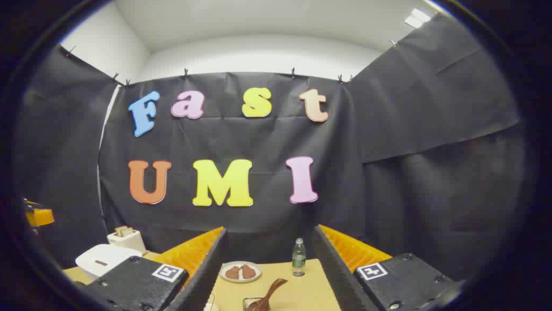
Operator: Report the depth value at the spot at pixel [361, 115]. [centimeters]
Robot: 106.3 centimeters
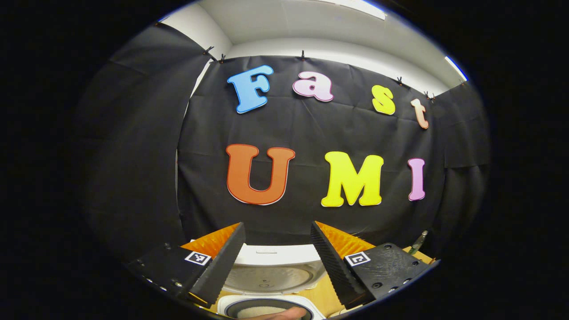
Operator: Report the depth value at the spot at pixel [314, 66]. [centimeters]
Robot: 63.0 centimeters
